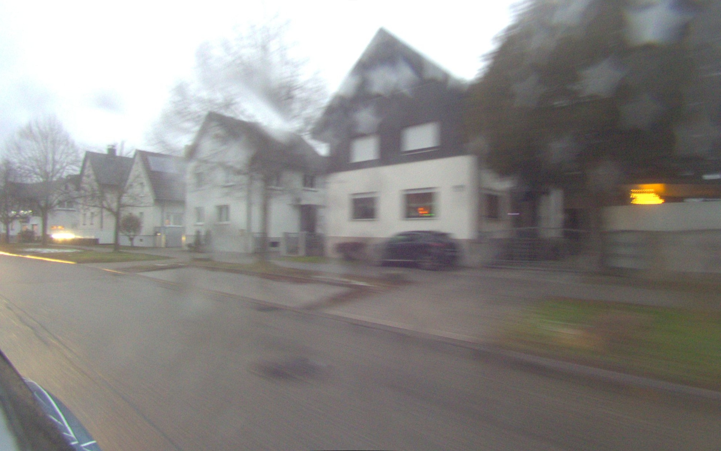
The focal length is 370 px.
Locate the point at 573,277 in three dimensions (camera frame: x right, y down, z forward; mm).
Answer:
(7132, 1685, 12232)

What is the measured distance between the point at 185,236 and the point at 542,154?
33.8m

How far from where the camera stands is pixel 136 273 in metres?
15.1

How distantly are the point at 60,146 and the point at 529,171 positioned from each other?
39683 millimetres

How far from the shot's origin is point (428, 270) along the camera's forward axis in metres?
13.6

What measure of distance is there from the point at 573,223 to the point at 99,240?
4403 centimetres

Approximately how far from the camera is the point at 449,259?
13492 millimetres

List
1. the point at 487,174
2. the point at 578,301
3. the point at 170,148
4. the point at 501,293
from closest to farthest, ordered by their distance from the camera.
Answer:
the point at 578,301 < the point at 501,293 < the point at 170,148 < the point at 487,174

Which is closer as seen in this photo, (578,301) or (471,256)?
(578,301)

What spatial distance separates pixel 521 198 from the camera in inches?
740

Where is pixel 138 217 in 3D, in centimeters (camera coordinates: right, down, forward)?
(-2116, -60, 3662)

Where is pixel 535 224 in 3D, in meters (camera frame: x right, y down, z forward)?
(8.85, -0.01, 18.36)

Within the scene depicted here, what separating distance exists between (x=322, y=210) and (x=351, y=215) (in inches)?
379

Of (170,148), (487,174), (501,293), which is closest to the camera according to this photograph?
(501,293)

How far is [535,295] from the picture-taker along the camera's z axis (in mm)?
8656

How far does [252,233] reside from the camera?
83.4 ft

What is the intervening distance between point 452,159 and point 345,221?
21.0ft

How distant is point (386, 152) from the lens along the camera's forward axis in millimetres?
17598

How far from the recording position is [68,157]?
114 feet

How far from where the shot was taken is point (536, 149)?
510 inches

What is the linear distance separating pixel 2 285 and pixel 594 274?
17.9 metres

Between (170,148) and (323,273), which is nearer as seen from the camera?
(170,148)

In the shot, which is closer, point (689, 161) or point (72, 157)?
point (689, 161)
